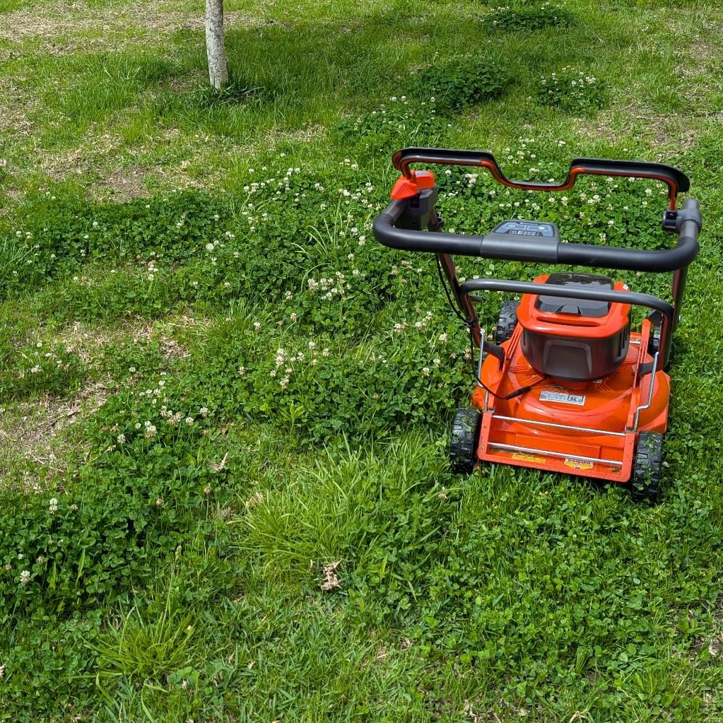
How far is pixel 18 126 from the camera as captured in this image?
7700 mm

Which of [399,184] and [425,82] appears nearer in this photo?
[399,184]

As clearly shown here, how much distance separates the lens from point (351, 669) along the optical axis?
3.05 meters

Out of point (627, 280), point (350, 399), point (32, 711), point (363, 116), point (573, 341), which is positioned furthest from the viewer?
point (363, 116)

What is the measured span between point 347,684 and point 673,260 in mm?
1826

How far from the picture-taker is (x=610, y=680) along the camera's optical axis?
9.86 feet

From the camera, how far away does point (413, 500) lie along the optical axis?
3628 millimetres

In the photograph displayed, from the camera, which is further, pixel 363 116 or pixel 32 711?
pixel 363 116

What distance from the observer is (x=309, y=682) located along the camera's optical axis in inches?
119

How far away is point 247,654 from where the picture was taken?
3121 mm

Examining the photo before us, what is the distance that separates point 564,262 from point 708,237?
11.4ft

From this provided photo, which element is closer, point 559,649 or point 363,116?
point 559,649

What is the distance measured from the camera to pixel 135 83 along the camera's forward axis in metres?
8.31

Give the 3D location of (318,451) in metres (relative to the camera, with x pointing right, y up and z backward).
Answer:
(-0.21, -0.43, -4.00)

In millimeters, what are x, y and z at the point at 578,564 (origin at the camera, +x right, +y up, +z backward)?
(855, -800, -3337)

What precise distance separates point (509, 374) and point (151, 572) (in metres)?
1.77

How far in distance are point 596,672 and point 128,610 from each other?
1776mm

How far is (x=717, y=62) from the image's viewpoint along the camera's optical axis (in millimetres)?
8565

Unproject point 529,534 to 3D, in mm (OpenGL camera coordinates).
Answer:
(694, -715, -3486)

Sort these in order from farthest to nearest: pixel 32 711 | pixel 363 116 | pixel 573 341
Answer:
pixel 363 116 → pixel 573 341 → pixel 32 711

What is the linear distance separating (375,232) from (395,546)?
1.33m

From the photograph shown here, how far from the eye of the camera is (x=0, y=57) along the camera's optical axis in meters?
9.42

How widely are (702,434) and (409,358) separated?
57.1 inches
